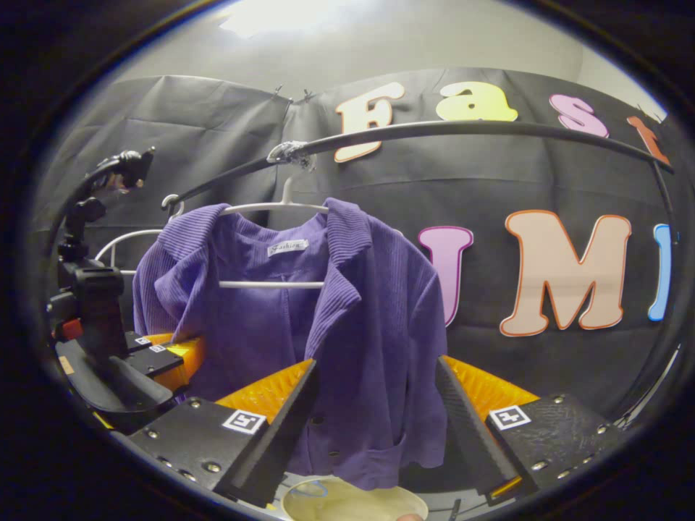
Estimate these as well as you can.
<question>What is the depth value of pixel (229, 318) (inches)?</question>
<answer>roughly 8.7 inches</answer>
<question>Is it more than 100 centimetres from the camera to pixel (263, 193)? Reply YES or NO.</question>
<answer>NO</answer>
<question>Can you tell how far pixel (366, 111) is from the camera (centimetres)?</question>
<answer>roughly 63.2 centimetres</answer>
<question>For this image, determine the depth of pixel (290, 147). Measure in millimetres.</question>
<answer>roughly 242 millimetres</answer>
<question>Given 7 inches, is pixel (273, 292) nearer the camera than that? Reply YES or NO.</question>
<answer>NO</answer>
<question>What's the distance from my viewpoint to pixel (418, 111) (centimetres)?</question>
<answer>roughly 53.8 centimetres</answer>
